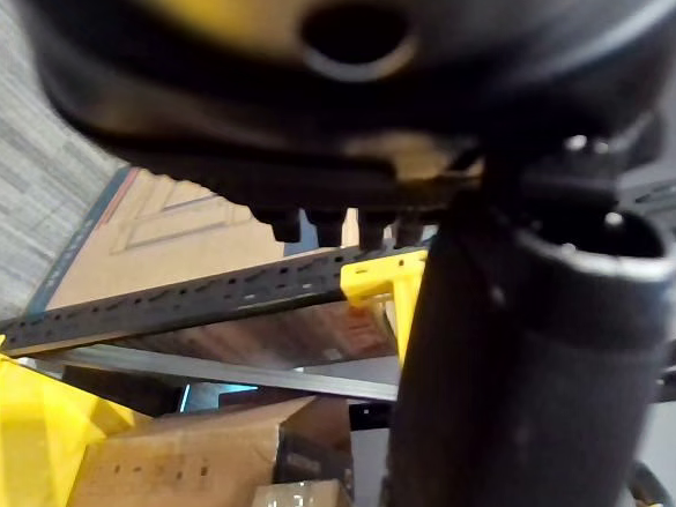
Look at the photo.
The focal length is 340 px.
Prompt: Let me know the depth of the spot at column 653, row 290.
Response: About 3.5 cm.

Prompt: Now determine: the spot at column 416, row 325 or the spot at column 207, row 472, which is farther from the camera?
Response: The spot at column 207, row 472, I'd say.

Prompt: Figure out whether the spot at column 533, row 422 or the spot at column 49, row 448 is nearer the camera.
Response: That would be the spot at column 533, row 422.

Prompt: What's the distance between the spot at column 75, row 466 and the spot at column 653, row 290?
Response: Roughly 72.9 cm.

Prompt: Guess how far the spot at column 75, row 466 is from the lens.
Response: About 52.3 cm from the camera.

